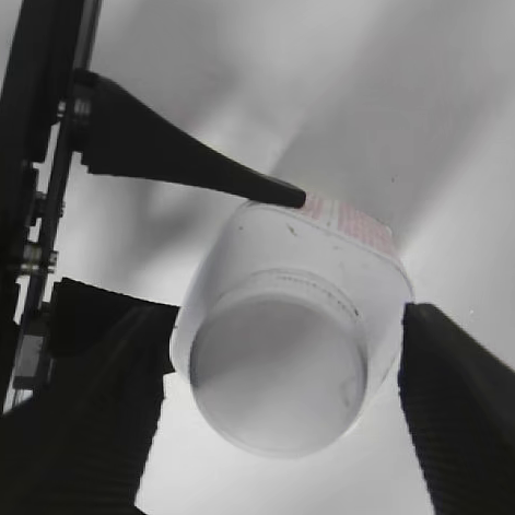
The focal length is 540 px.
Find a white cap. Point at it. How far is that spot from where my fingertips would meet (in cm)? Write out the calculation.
Where the fingertips would meet: at (282, 345), depth: about 12.1 cm
White cap: at (279, 372), depth: about 11.7 cm
Forward = object depth - fingertip depth = 11.7 - 12.1 = -0.4 cm
Right of the fingertips: about -0.1 cm
Down from the fingertips: about 0.5 cm
Total distance = sqrt(forward^2 + right^2 + down^2) = sqrt((-0.4)^2 + (-0.1)^2 + 0.5^2) = 0.6 cm
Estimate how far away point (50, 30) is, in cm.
13.6
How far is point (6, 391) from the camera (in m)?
0.162
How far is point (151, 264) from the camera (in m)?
0.256
